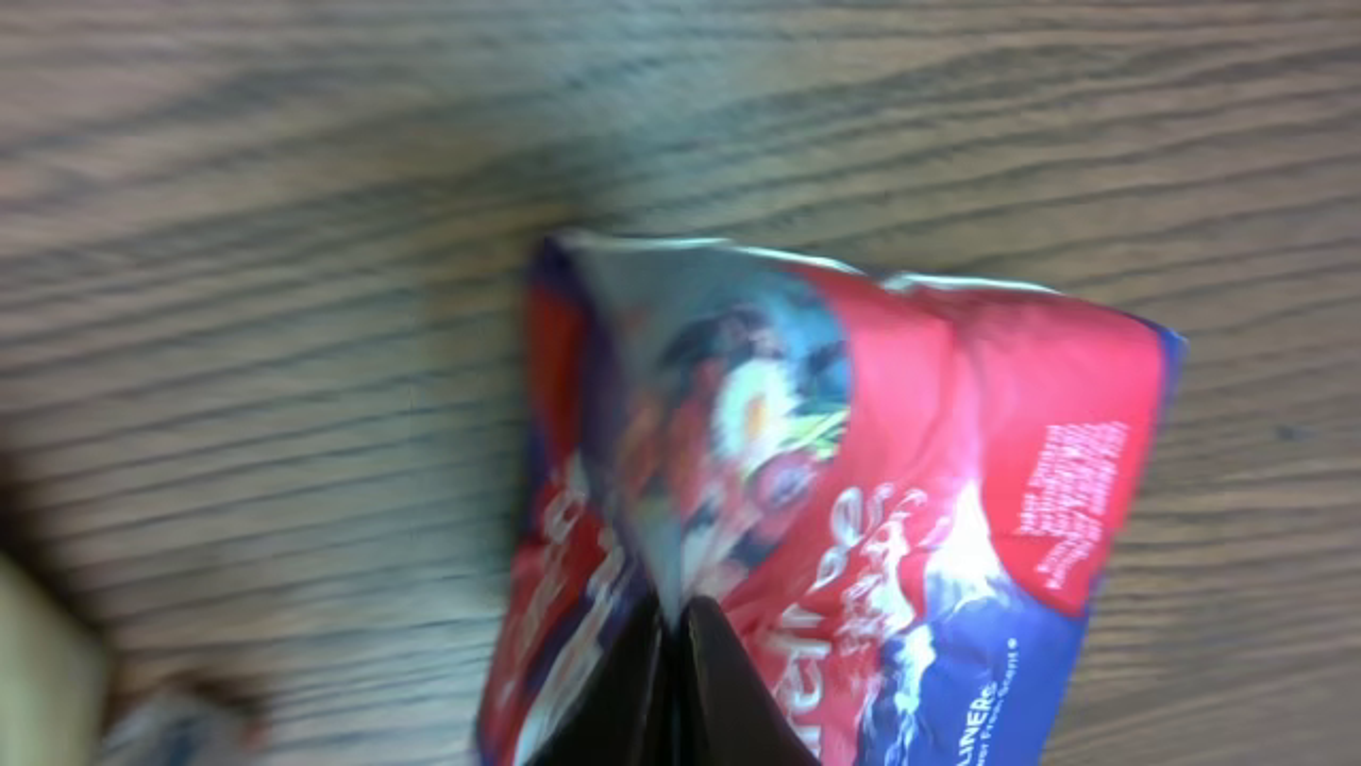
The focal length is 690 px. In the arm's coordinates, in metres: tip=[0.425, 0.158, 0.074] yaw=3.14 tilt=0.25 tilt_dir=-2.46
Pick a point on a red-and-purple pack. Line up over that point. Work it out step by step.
Red-and-purple pack: pixel (838, 450)
Spot straight below the gripper: (655, 578)
Error right in the image ≈ 0.033 m
Error up in the image ≈ 0.017 m
Image right, in the arm's axes = (cos(yaw), sin(yaw)) = (cos(3.14), sin(3.14)) = (-1.000, 0.002)
Image up, in the arm's axes = (-sin(yaw), cos(yaw)) = (-0.002, -1.000)
Move = error right × image right + error up × image up = 0.033 × (-1.000, 0.002) + 0.017 × (-0.002, -1.000) = (-0.033, -0.017) m
Goal = tip + move = (0.425, 0.158) + (-0.033, -0.017) = (0.392, 0.141) m
Distance to move = √((-0.033)² + (-0.017)²) = 0.037 m
Lined up already (within 0.02 m)? 0.037 ≥ 0.02, so no
